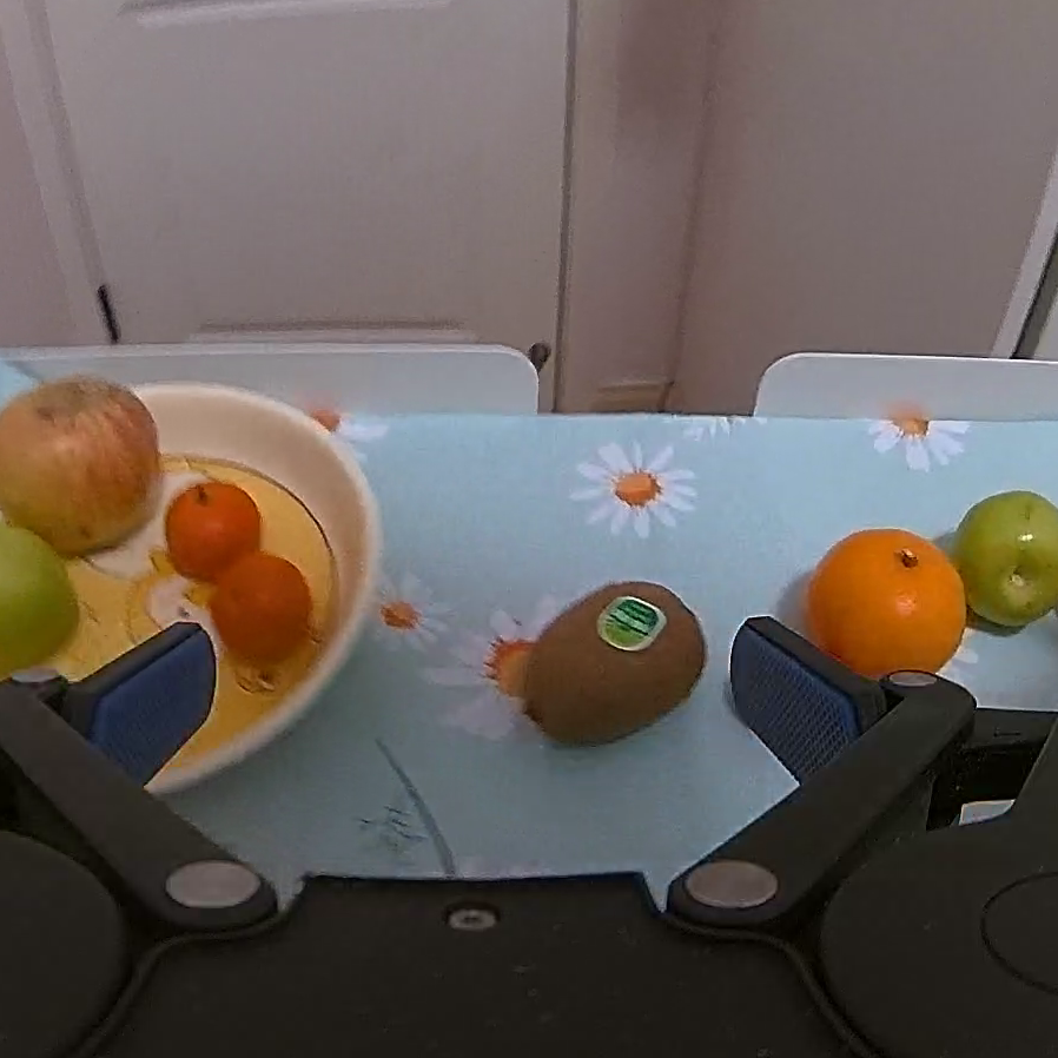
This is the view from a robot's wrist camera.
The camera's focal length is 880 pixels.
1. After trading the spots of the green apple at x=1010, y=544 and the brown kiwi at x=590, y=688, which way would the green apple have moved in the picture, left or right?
left
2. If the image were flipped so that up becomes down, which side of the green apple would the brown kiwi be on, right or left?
left
